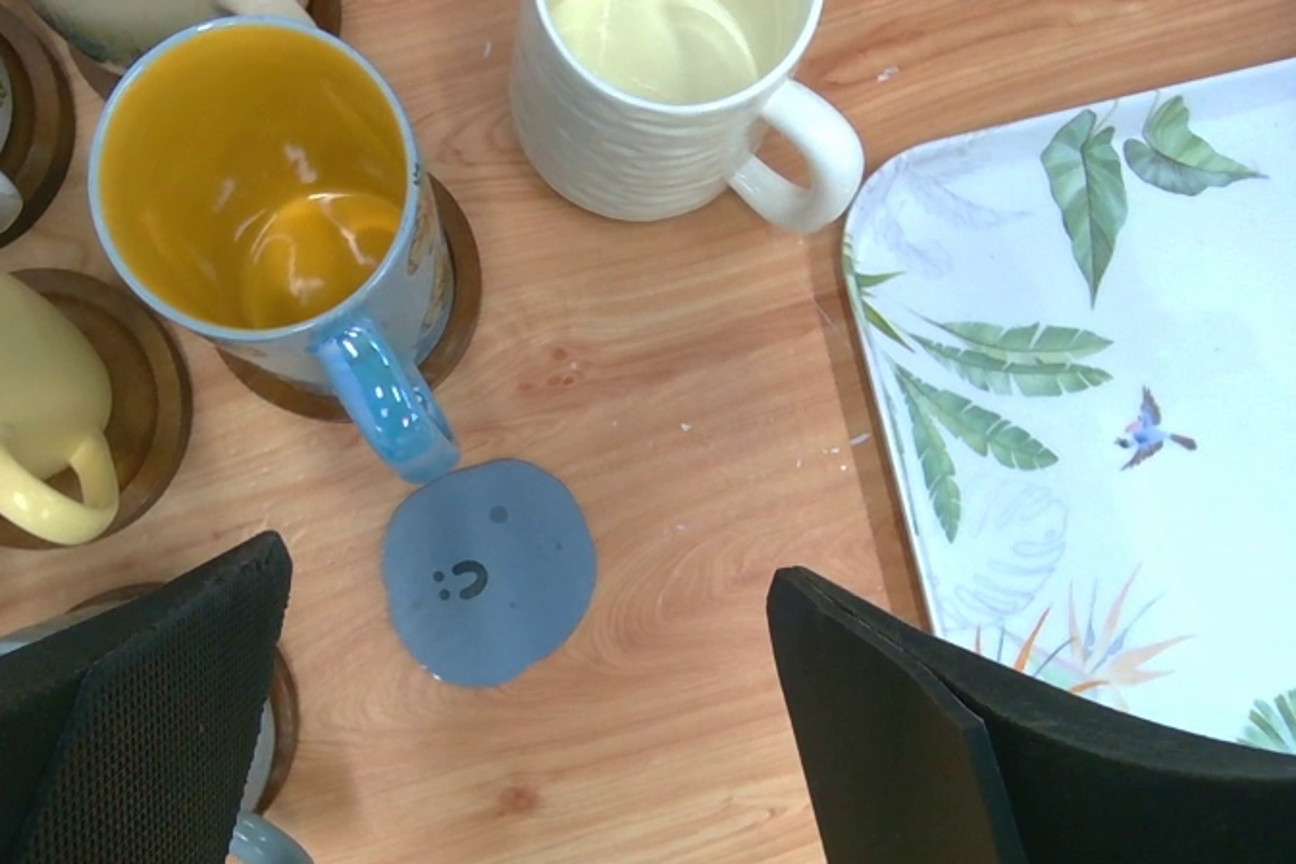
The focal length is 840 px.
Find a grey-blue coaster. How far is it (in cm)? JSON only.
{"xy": [490, 547], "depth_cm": 32.8}
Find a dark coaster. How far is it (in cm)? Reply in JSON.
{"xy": [151, 424], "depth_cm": 32.1}
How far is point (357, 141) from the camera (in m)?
0.254
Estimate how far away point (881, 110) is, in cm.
34.0
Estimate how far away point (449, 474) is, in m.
0.330
